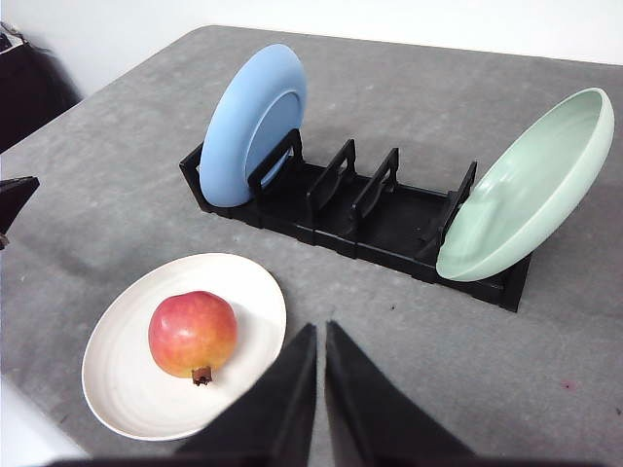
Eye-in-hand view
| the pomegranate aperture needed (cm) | 7.8 |
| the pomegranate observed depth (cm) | 38.4 |
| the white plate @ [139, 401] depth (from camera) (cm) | 40.8 |
